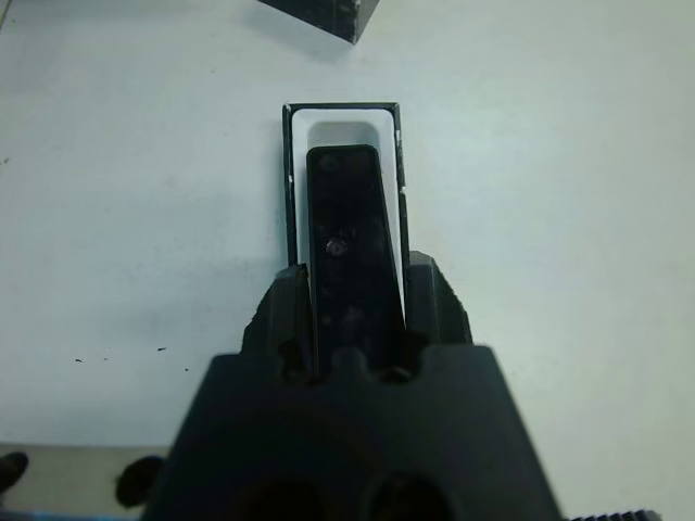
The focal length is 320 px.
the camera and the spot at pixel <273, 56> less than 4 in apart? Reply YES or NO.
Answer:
NO
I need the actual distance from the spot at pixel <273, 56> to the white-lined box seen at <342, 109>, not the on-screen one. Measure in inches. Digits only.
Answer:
2.2
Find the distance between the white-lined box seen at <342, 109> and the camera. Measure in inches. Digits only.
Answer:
5.3
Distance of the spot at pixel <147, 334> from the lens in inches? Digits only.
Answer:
5.7
